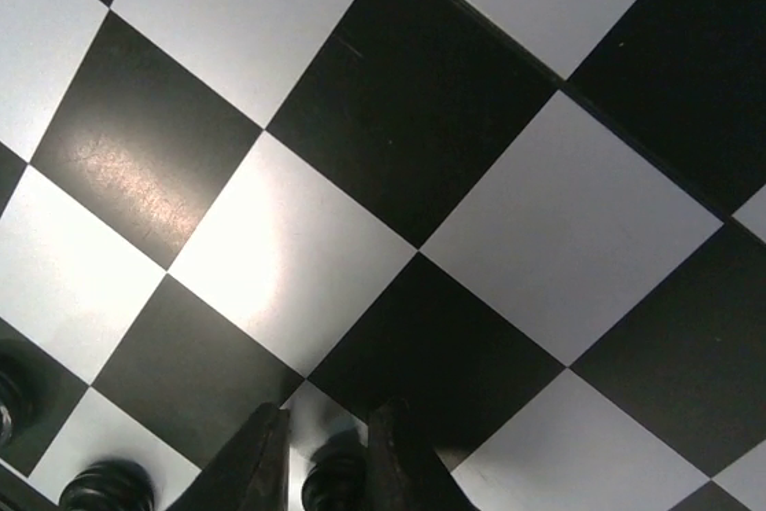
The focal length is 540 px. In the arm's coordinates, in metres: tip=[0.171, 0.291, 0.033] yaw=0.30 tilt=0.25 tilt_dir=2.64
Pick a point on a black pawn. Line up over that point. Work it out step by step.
Black pawn: pixel (105, 504)
Going straight down, the gripper lands at: (337, 421)
Error right in the picture ~ -0.045 m
Error up in the picture ~ -0.021 m
Picture right, in the arm's axes = (cos(yaw), sin(yaw)) = (cos(0.30), sin(0.30)) = (0.955, 0.296)
Picture up, in the arm's axes = (-sin(yaw), cos(yaw)) = (-0.296, 0.955)
Move = error right * picture right + error up * picture up = -0.045 * (0.955, 0.296) + (-0.021) * (-0.296, 0.955) = (-0.037, -0.033) m
Goal = tip + move = (0.171, 0.291) + (-0.037, -0.033) = (0.134, 0.258) m
Length of the move = sqrt((-0.037)**2 + (-0.033)**2) = 0.050 m
Lined up already (within 0.02 m)? 0.050 >= 0.02, so no
